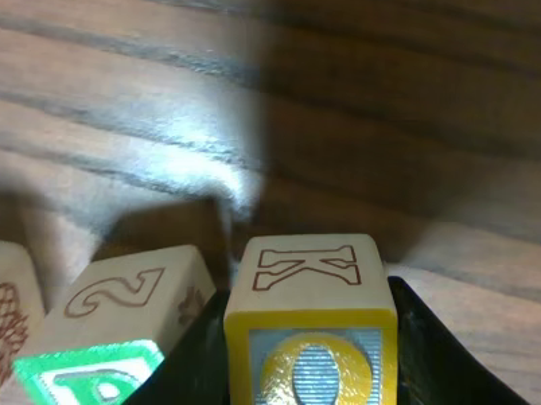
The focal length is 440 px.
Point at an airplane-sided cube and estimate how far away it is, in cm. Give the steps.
Location: (310, 312)
Edge pixels: (225, 319), (396, 319)
Apparent span = 396 − 225 = 171 px
True span ≈ 3.0 cm
Distance = focal length × true span ÷ apparent span = 440 × 3.0 ÷ 171 = 7.7 cm
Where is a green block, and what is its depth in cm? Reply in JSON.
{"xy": [92, 376], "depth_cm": 8.1}
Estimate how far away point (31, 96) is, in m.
0.092
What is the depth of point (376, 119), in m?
0.090
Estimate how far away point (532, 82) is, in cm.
8.5
